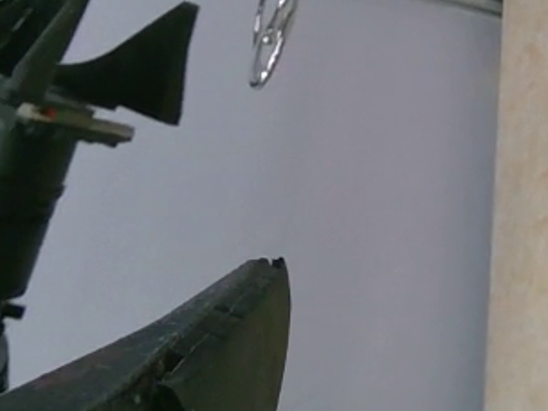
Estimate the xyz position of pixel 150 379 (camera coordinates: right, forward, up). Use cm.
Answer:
(-1.3, 9.4, -1.9)

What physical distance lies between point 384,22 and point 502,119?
21.6 centimetres

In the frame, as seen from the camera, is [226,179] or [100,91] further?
[226,179]

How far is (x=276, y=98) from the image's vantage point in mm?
990

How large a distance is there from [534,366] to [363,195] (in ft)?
1.043

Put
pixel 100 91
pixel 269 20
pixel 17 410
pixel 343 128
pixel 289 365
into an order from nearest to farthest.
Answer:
pixel 17 410 < pixel 269 20 < pixel 100 91 < pixel 289 365 < pixel 343 128

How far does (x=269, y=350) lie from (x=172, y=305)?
0.793m

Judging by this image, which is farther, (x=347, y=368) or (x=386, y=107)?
(x=386, y=107)

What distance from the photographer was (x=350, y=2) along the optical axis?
3.397ft

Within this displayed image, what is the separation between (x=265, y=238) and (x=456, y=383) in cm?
29.0

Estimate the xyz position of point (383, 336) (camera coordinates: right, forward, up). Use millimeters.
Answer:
(132, 943, -157)

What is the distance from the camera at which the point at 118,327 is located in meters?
0.906

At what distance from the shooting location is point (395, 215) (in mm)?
980

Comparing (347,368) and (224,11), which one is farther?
(224,11)

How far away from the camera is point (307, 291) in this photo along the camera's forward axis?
3.105 ft

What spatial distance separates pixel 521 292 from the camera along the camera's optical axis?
2.684ft

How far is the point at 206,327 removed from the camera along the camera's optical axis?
0.361 feet

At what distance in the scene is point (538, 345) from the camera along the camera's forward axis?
2.497 ft

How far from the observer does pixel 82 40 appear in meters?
0.969

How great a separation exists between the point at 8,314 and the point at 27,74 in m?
0.163

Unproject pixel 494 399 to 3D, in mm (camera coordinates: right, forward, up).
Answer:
(245, 851, -218)

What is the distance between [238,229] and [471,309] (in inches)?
11.90

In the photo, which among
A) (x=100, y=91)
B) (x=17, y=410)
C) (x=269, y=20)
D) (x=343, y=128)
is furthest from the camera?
(x=343, y=128)
